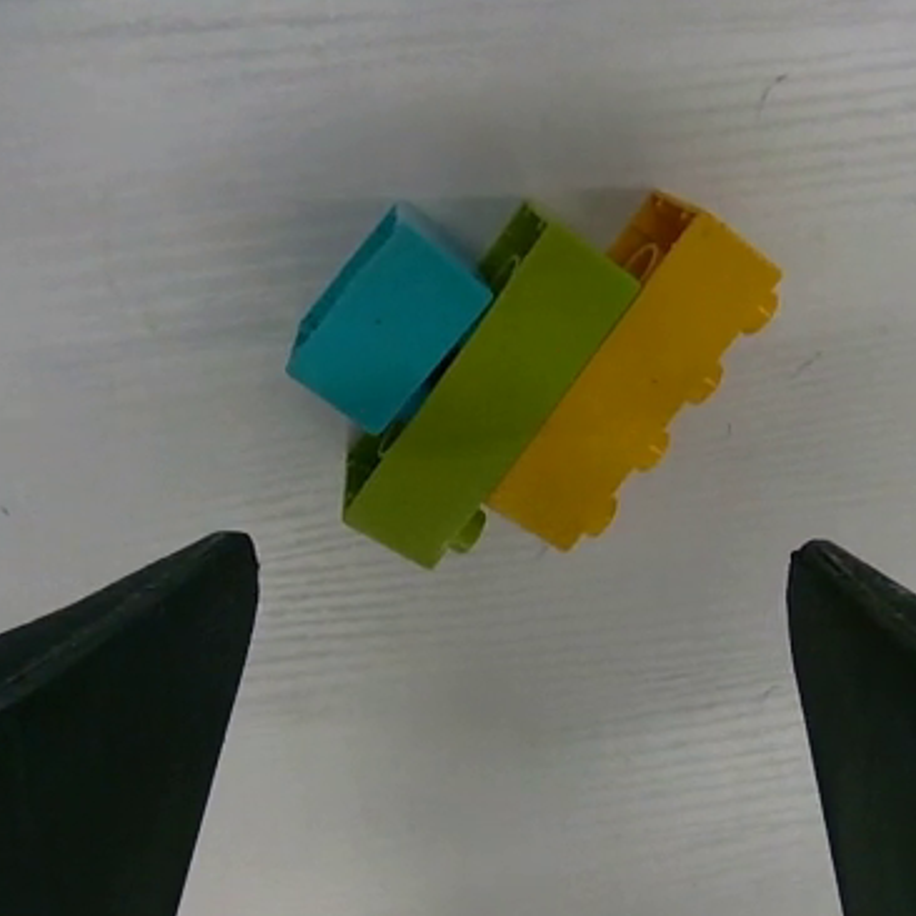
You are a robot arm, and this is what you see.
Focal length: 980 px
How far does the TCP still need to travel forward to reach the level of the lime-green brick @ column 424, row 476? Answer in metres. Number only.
0.02

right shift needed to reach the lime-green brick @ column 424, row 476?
no

